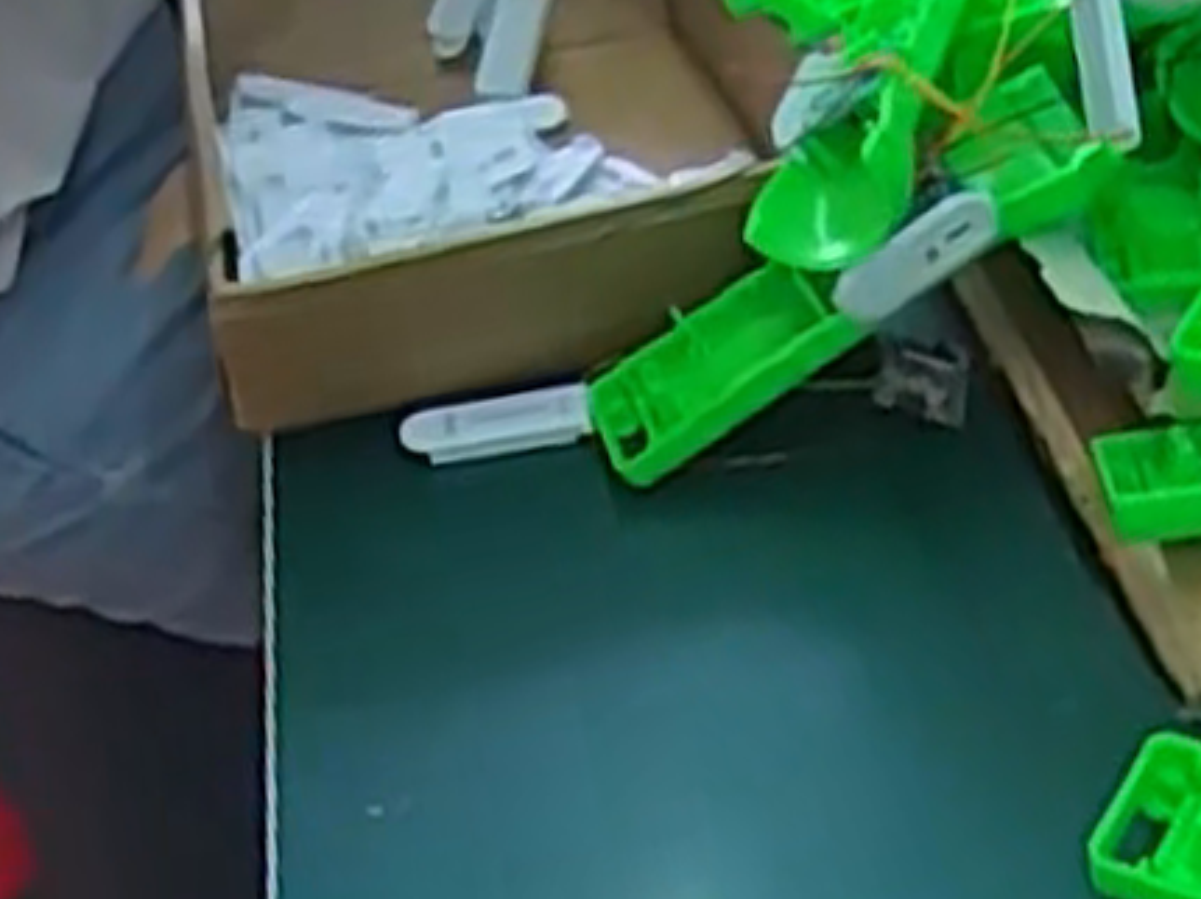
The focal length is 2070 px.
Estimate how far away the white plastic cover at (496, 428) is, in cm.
62.0
